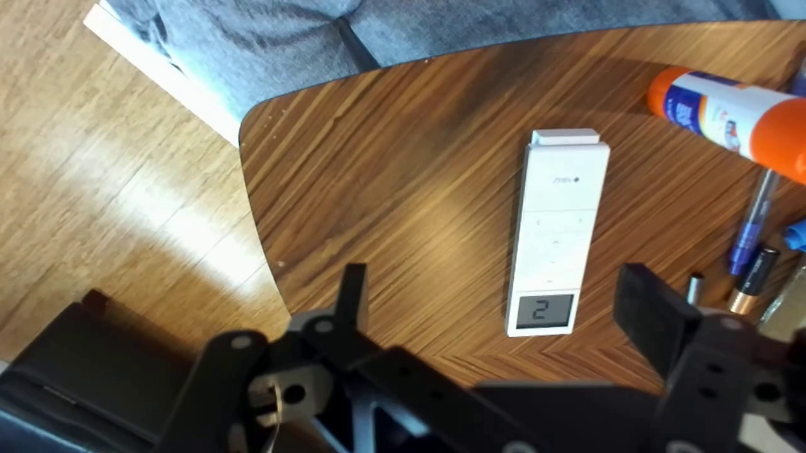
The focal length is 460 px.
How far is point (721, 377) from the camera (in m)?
0.09
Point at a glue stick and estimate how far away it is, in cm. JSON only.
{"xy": [724, 119], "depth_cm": 19.0}
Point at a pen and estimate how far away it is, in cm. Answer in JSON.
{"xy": [747, 242], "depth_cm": 28.5}
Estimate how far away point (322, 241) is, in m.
0.29
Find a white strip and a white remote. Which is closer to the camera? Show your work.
White strip: pixel (565, 136), depth ≈ 24.7 cm
White remote: pixel (554, 245), depth ≈ 27.5 cm
Compare the depths: 24.7 < 27.5
Closer: white strip
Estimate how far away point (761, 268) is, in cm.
28.9
